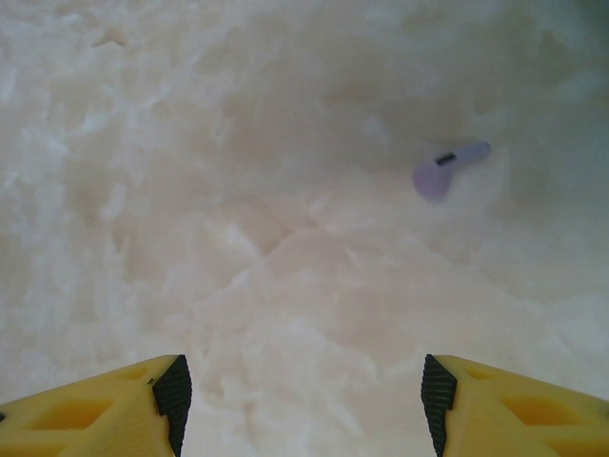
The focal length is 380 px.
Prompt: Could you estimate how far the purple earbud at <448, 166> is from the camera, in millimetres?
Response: 160

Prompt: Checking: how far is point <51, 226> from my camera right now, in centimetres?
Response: 24.0

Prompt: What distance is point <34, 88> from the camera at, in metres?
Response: 0.256

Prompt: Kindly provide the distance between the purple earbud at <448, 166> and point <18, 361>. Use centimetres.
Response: 28.5

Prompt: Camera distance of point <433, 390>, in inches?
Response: 3.4

